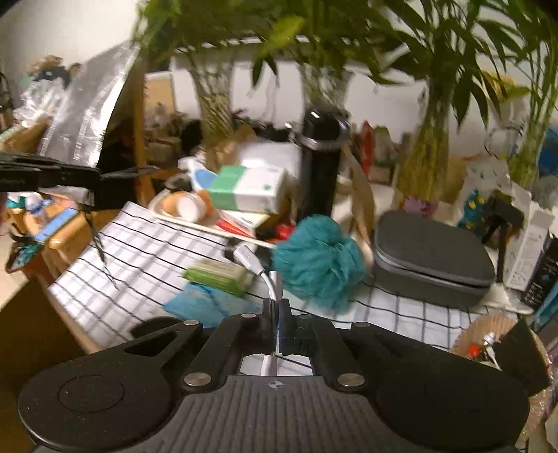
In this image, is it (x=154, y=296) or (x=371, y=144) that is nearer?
(x=154, y=296)

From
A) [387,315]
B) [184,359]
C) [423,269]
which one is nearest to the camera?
[184,359]

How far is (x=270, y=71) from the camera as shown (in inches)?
35.95

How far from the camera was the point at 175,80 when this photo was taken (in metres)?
1.090

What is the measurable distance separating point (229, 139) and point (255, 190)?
0.219 m

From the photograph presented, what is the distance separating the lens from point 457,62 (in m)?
0.270

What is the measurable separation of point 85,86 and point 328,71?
80.0cm

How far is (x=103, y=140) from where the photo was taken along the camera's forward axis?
553 mm

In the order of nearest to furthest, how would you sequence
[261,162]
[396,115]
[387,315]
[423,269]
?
[423,269]
[387,315]
[261,162]
[396,115]

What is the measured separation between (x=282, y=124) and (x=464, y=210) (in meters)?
0.834

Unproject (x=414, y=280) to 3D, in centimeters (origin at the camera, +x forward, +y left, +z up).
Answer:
(32.8, -19.6, -5.3)

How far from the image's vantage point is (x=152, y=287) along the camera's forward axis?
39.8 centimetres

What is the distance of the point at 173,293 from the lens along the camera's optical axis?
1.281ft

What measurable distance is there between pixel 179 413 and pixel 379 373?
5.1cm

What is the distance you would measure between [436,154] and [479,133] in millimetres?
556

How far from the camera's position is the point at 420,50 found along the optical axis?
0.294 metres

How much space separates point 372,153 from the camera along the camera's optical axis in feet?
2.432

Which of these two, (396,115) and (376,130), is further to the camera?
(396,115)

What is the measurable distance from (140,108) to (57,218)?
42.4 centimetres

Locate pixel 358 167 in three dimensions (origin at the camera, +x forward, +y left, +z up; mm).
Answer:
(422, -143, 129)

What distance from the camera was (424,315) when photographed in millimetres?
345

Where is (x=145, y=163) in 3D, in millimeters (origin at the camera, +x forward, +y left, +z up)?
(779, 436, 265)

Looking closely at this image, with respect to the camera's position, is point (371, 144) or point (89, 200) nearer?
point (89, 200)
